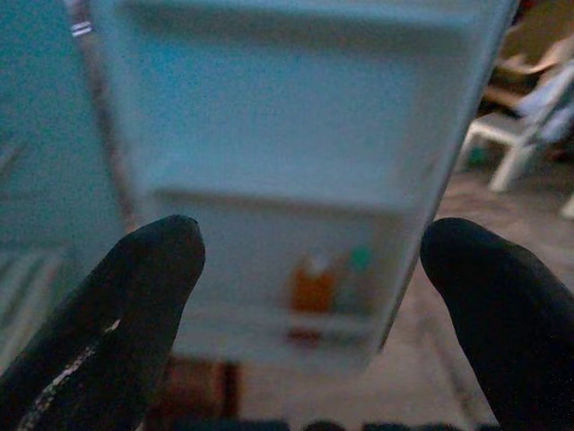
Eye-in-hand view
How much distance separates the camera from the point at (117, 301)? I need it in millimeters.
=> 62 millimeters.
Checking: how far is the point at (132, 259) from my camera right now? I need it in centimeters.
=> It's 7.0 centimeters away.
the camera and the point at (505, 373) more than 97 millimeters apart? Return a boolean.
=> false
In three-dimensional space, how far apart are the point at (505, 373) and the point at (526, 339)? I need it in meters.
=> roughly 0.009 meters
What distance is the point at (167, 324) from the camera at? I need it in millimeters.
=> Approximately 78 millimeters.
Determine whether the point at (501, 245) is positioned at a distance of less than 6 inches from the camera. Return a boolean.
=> true
